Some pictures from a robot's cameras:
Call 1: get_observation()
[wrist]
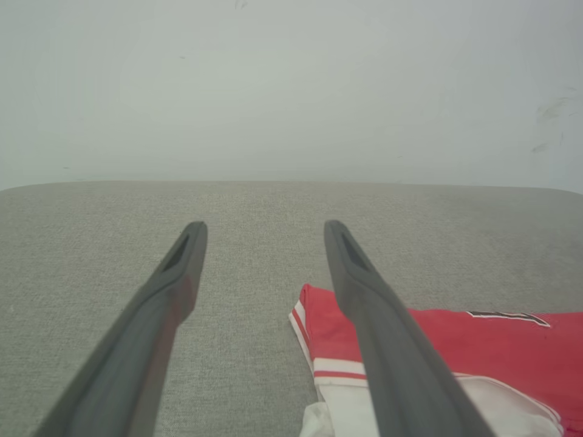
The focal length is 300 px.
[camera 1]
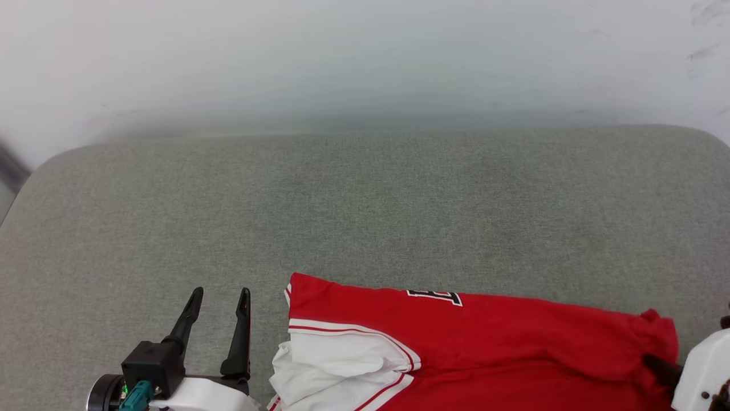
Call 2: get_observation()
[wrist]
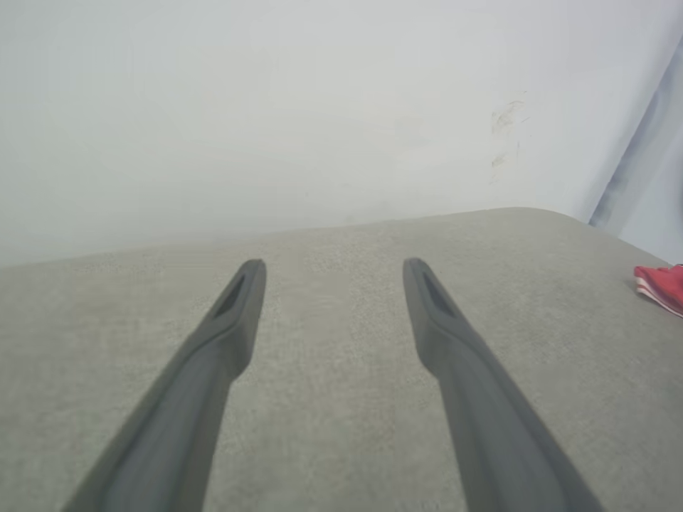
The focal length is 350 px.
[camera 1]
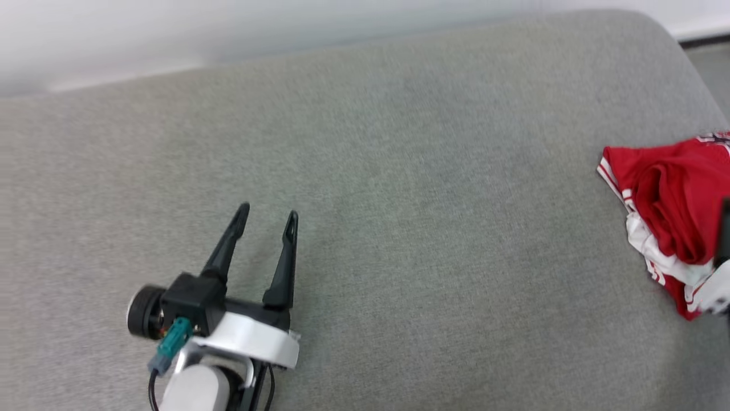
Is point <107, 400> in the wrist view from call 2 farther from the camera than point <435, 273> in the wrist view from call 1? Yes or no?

No.

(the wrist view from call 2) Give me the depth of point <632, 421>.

0.222 meters.

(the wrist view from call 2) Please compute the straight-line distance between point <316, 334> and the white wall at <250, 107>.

0.369 meters.

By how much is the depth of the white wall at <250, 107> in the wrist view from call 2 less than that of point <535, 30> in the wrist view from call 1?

0.101 meters.

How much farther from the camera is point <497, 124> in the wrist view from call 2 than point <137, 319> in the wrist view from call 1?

0.627 meters.

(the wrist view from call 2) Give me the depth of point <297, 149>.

0.546 meters.

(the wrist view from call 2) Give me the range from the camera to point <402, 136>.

0.616 meters.

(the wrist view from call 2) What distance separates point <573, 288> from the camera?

0.351 meters.

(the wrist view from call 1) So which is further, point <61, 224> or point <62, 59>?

Point <62, 59>.

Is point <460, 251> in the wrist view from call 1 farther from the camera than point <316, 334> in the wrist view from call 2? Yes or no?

Yes.

